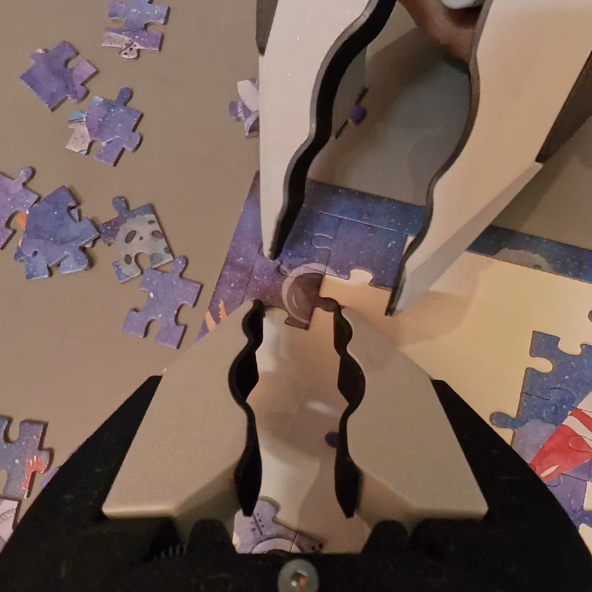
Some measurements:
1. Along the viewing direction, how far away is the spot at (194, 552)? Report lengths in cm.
~5 cm
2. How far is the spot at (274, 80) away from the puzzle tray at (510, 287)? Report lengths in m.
~0.12 m
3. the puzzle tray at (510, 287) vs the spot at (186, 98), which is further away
The spot at (186, 98)
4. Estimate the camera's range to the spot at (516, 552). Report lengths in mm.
~51 mm
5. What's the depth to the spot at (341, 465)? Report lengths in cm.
~7 cm
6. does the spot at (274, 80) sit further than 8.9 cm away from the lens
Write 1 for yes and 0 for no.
1
